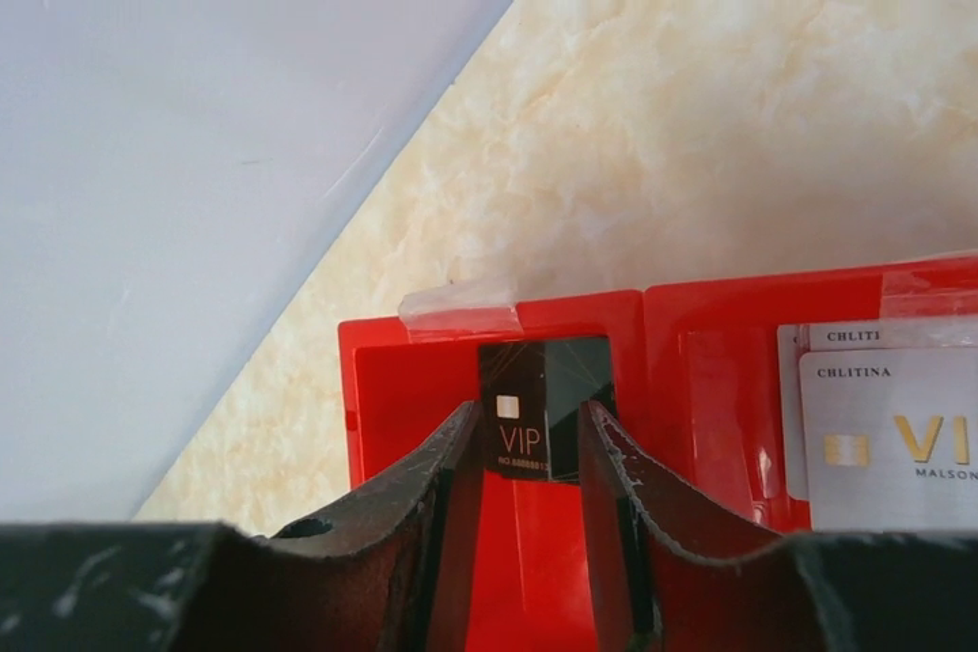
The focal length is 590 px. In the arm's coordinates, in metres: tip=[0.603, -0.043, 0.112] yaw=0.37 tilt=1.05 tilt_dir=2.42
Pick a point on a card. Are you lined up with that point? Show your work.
Card: pixel (963, 438)
Going straight down, the gripper lands at: (680, 387)
Error right in the picture: about 0.088 m
Error up in the picture: about -0.006 m
Picture right, in the arm's axes = (cos(yaw), sin(yaw)) = (cos(0.37), sin(0.37)) = (0.932, 0.362)
Picture up, in the arm's axes = (-sin(yaw), cos(yaw)) = (-0.362, 0.932)
Move = error right * picture right + error up * picture up = 0.088 * (0.932, 0.362) + (-0.006) * (-0.362, 0.932) = (0.084, 0.026) m
Target = tip + move = (0.603, -0.043) + (0.084, 0.026) = (0.687, -0.017) m
Length of the move = sqrt(0.084^2 + 0.026^2) = 0.088 m
Lined up (within 0.02 m)? 0.088 >= 0.02, so no
